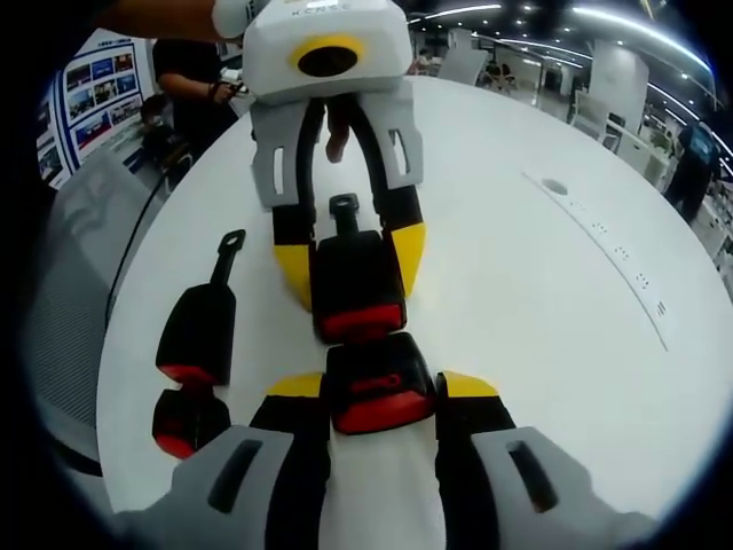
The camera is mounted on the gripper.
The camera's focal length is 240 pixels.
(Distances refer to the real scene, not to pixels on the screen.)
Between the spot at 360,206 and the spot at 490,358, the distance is 180 mm.
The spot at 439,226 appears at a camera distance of 212 mm.
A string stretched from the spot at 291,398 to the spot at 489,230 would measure 206 mm.
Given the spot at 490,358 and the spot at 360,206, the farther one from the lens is the spot at 360,206.
